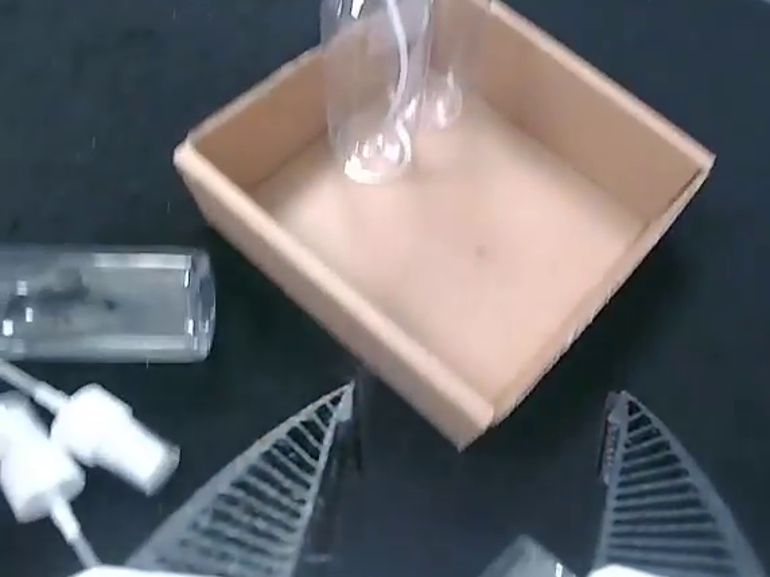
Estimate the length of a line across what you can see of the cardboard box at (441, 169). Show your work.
Real size ≈ 15.9 cm
Edge pixels: (311, 315), (556, 42)
Size in pixels = √((556 - 311)² + (315 - 42)²) = 367 px
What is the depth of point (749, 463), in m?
0.251
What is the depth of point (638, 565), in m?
0.080
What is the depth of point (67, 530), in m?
0.214
